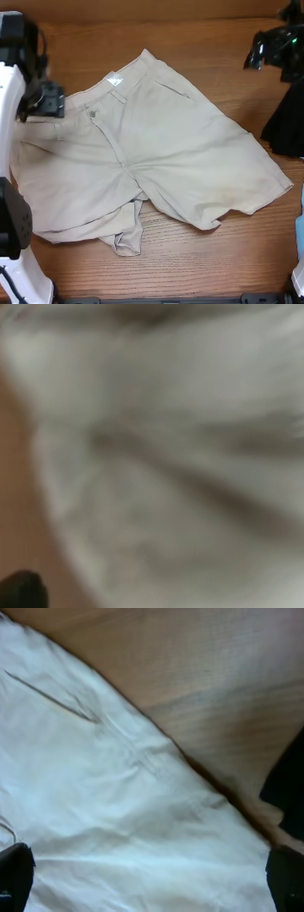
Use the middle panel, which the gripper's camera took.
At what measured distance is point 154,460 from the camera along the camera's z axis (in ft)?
0.84

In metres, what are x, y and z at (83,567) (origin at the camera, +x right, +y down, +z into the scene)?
(-0.035, 0.059, 0.289)

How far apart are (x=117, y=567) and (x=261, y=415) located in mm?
114

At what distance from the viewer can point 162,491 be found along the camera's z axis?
0.855 ft

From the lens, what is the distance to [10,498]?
0.28 meters

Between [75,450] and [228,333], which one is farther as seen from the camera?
[75,450]

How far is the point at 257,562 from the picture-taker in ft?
0.86

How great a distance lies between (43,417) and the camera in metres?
0.26

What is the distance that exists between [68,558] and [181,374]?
119mm

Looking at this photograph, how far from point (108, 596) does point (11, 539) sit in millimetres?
60

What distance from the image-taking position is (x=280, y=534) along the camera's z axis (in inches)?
9.92

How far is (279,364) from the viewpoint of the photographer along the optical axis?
0.732ft

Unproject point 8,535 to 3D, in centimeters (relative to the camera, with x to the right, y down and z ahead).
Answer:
(-7.4, 4.2, 29.4)

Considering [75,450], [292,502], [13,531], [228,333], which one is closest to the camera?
[228,333]

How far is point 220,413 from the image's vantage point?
23.8 cm

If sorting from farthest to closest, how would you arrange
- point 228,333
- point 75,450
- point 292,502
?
1. point 75,450
2. point 292,502
3. point 228,333

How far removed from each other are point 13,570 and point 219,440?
139 millimetres

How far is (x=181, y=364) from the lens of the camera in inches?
9.26

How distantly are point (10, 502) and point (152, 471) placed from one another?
0.263 ft

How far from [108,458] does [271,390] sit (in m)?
0.09

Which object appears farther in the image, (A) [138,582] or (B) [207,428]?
(A) [138,582]

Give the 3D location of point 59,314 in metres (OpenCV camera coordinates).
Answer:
(-0.041, -0.065, 0.243)

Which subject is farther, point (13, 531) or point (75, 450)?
point (13, 531)
